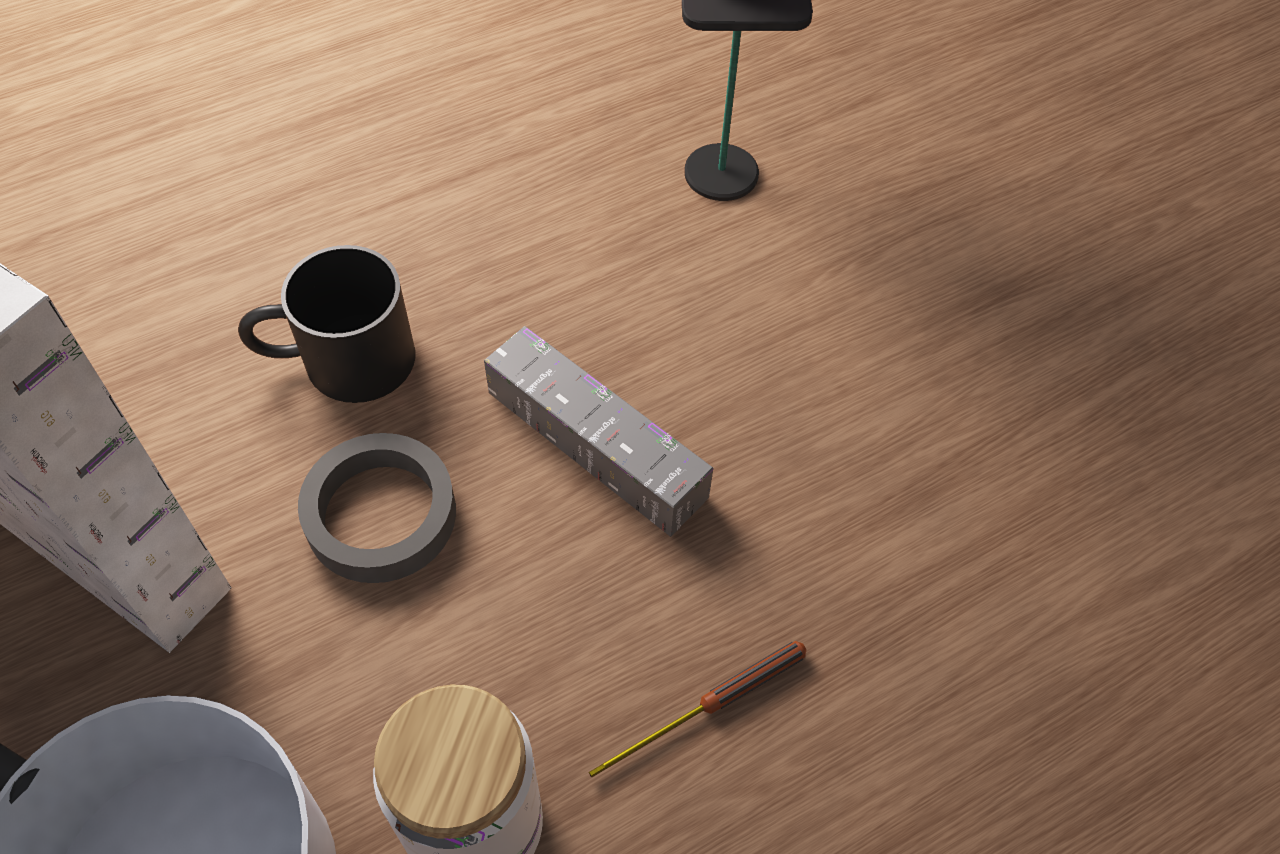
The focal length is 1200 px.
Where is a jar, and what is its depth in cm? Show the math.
Pixel: (458, 775)
Edge pixels: (374, 769), (534, 769)
Span in the image = 534 - 374 = 160 px
Physical span ≈ 8.0 cm
Distance from the camera = focal length × physical span / span in the image = 1200 × 8.0 / 160 = 60.0 cm
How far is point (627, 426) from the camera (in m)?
0.82
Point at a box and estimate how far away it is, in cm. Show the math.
Pixel: (599, 430)
Edge pixels: (498, 349), (698, 507)
Span in the image = √((698 - 498)² + (507 - 349)²) = 255 px
Physical span ≈ 18.0 cm
Distance from the camera = focal length × physical span / span in the image = 1200 × 18.0 / 255 = 84.7 cm
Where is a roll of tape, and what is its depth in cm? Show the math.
Pixel: (360, 461)
Edge pixels: (307, 539), (449, 476)
Span in the image = √((449 - 307)² + (539 - 476)²) = 155 px
Physical span ≈ 10.1 cm
Distance from the camera = focal length × physical span / span in the image = 1200 × 10.1 / 155 = 78.2 cm
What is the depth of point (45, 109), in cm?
102.4
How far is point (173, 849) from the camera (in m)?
0.70
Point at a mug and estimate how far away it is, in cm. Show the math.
Pixel: (336, 307)
Edge pixels: (288, 273), (398, 385)
Span in the image = √((398 - 288)² + (385 - 273)²) = 157 px
Physical span ≈ 10.9 cm
Distance from the camera = focal length × physical span / span in the image = 1200 × 10.9 / 157 = 83.3 cm
